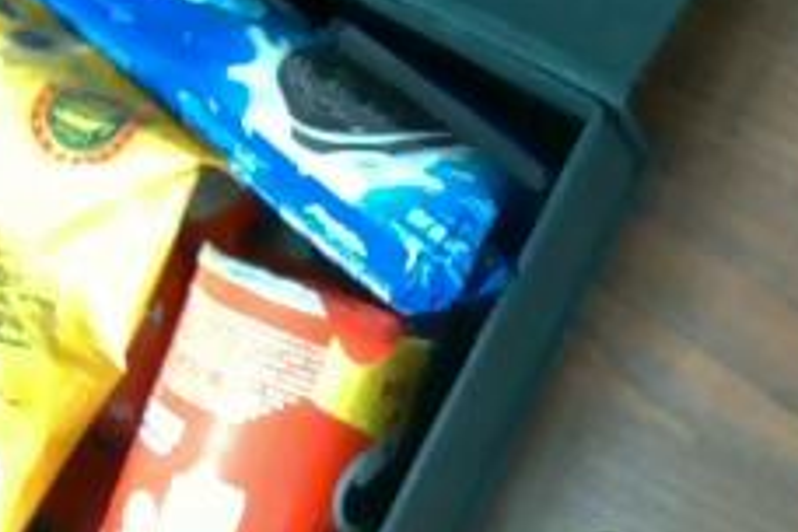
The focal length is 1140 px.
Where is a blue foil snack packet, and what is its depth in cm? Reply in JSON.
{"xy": [341, 155], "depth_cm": 26.3}
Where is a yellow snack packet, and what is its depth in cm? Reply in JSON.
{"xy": [29, 194], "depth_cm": 27.9}
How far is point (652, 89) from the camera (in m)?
0.334
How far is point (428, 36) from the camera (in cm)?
28.0
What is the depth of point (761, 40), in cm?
33.0
